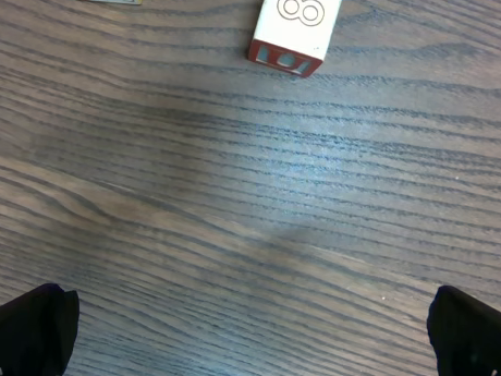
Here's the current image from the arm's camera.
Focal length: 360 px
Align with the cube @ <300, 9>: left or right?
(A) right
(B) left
(A)
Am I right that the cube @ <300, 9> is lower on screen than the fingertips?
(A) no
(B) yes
(A)
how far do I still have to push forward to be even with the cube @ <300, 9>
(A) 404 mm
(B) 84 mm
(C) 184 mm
(B)
